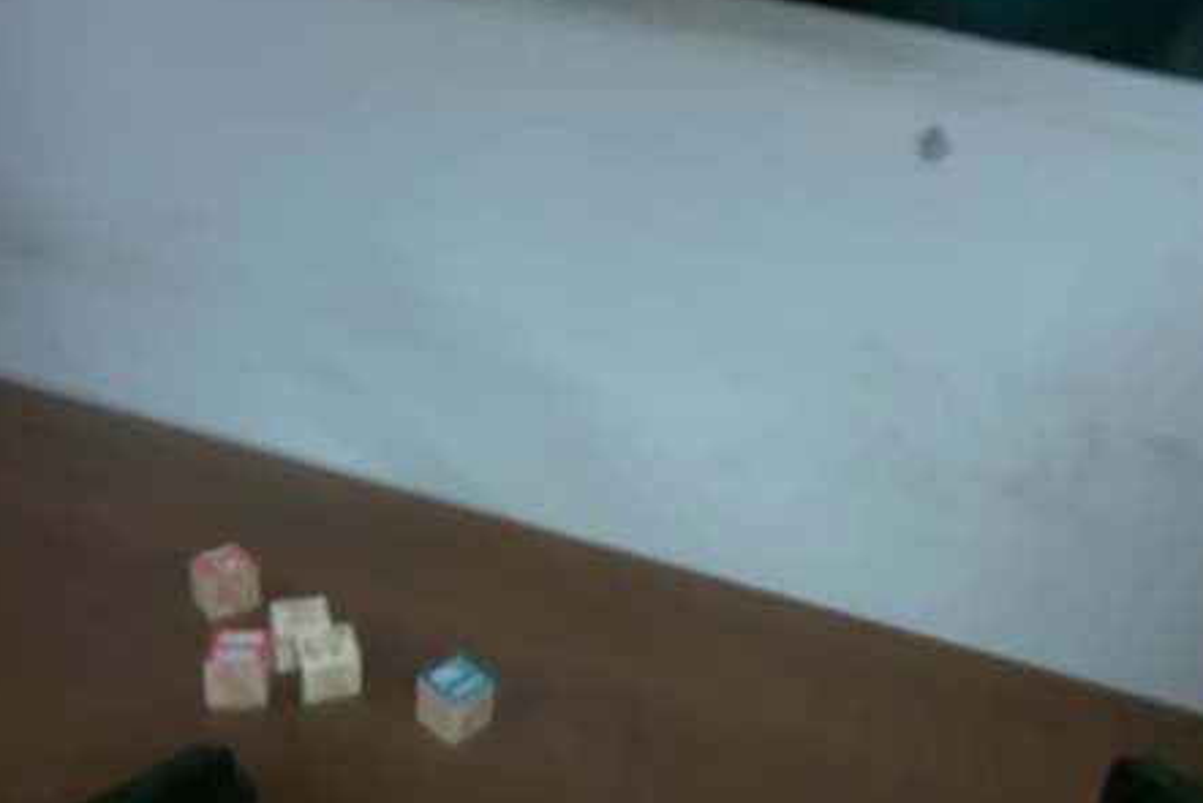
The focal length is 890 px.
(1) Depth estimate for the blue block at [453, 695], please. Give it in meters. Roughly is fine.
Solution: 0.48 m
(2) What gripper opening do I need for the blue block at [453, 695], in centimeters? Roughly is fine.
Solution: 4 cm
